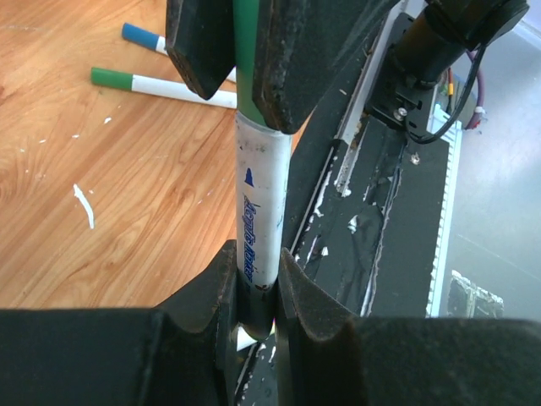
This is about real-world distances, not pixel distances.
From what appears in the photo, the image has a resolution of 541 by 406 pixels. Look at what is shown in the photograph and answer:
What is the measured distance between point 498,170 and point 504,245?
96 mm

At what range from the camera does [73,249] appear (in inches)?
8.75

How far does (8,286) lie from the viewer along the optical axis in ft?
0.661

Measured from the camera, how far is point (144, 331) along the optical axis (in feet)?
0.112

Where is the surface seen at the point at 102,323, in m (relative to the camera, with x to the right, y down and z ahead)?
(-0.016, 0.011, 0.034)

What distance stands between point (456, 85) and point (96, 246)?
44.8cm

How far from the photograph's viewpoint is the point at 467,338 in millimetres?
34

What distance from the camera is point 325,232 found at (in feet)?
0.970

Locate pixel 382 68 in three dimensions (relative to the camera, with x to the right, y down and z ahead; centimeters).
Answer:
(12.4, -15.0, 40.9)

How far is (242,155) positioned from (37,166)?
218 mm

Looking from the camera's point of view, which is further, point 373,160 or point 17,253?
point 373,160

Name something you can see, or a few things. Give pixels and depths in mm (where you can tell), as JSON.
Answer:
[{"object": "green pen cap", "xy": [248, 59]}, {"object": "white-barrelled pen", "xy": [263, 212], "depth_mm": 87}]

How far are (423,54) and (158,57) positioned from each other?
0.268 meters

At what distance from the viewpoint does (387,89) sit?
39.7 cm

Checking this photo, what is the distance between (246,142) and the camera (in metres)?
0.073

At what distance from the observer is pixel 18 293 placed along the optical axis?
0.202 metres

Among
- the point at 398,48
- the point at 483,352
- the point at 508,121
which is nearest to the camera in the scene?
the point at 483,352

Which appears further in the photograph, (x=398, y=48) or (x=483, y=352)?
(x=398, y=48)
